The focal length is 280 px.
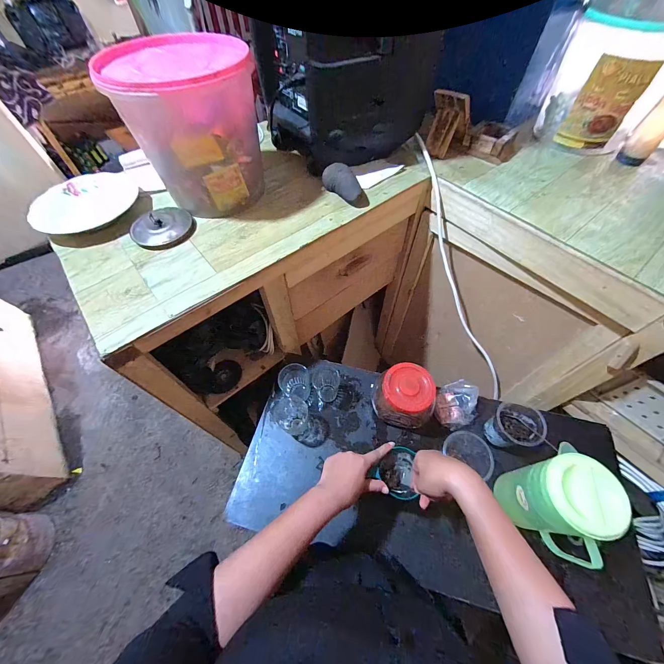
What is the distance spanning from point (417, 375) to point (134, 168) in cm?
85.6

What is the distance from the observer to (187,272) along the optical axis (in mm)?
532

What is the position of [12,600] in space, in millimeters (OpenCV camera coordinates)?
(-1225, 1032, 1090)

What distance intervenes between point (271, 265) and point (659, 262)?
0.728 meters

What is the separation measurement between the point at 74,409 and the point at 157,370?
1387 mm

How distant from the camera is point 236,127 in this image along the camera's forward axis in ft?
1.766

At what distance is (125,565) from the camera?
1.140 metres

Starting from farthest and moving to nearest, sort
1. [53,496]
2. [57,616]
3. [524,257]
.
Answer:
[53,496]
[57,616]
[524,257]

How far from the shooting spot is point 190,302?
493 millimetres

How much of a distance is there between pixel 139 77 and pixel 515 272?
83.6cm

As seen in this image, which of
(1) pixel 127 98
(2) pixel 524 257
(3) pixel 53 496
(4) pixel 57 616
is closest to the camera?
(1) pixel 127 98

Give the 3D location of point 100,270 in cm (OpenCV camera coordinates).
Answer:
(-44.4, -11.7, 54.5)

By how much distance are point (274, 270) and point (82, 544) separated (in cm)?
153.0

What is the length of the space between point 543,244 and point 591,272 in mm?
101

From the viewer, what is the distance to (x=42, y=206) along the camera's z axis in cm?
60.5

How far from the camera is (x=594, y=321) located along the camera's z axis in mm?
613

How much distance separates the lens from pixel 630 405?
2.226 feet

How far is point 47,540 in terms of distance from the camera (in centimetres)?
118.4

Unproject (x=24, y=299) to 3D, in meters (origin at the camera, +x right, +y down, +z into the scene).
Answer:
(-1.927, -0.203, 1.779)

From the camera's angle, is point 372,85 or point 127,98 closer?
point 127,98

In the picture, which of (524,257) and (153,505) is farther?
(153,505)

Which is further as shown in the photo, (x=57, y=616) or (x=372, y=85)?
(x=57, y=616)

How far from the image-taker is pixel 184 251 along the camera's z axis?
565 millimetres
